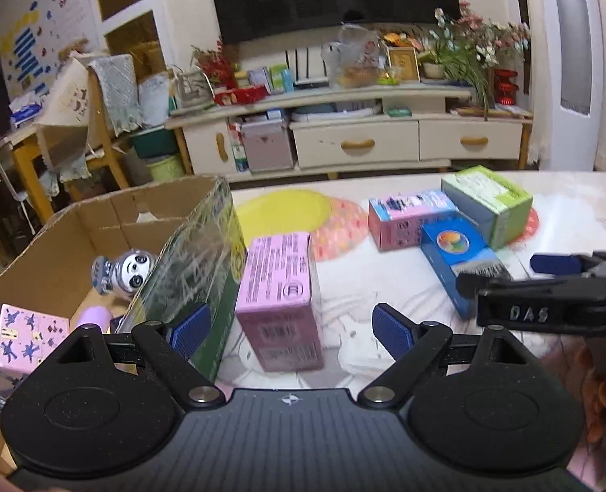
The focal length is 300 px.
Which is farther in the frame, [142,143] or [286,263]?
[142,143]

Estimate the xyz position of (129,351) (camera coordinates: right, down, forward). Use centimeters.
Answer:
(-5.7, 3.6, 8.2)

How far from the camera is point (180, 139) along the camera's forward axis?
1291 mm

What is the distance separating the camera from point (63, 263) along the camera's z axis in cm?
24.0

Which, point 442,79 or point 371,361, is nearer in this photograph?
point 371,361

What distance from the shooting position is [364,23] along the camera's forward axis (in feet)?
3.568

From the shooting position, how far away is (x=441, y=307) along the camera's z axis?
8.54 inches

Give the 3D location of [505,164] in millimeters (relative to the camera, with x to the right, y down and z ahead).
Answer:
(1005, -391, 1191)

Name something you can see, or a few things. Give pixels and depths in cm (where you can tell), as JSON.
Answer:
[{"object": "panda toy", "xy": [126, 271], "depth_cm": 22.6}, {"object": "pink patterned box", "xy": [26, 334]}, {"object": "cardboard box", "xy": [120, 209], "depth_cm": 26.0}, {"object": "pink carton", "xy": [279, 294], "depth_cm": 15.6}]

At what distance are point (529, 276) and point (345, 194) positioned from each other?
9.70 inches

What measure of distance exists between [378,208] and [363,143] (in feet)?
3.213

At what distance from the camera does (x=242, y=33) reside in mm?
1155

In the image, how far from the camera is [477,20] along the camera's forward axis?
94.5 centimetres

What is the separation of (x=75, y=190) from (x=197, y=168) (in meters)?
0.792

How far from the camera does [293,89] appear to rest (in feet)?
4.069

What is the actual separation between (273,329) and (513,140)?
1.438m

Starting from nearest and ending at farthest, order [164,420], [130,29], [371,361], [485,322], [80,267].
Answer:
[164,420], [485,322], [371,361], [80,267], [130,29]

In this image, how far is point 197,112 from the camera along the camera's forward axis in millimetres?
1215
